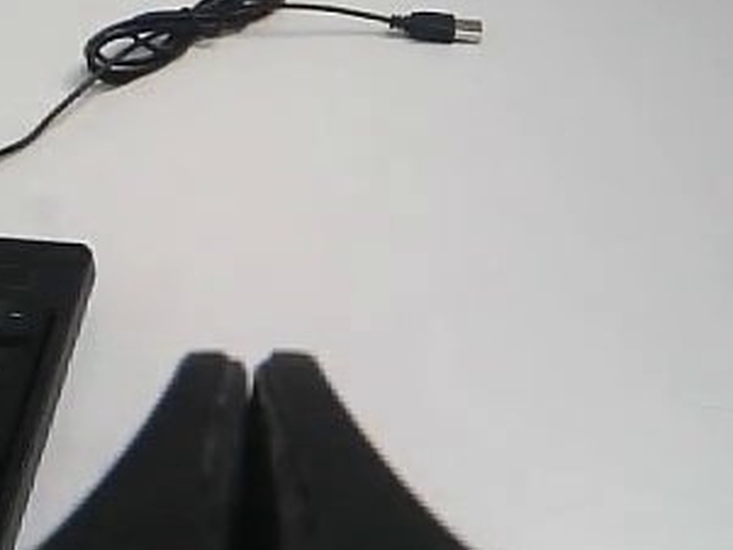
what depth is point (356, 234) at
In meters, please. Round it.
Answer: Close to 0.42 meters.
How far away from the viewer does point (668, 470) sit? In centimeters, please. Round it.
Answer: About 35 centimeters from the camera.
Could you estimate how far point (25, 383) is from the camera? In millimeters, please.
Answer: About 317 millimeters from the camera.
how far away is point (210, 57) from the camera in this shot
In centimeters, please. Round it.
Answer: It's 51 centimeters away.
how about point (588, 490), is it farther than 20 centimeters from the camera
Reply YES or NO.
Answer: YES.
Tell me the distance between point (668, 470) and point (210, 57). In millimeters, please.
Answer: They're about 260 millimeters apart.
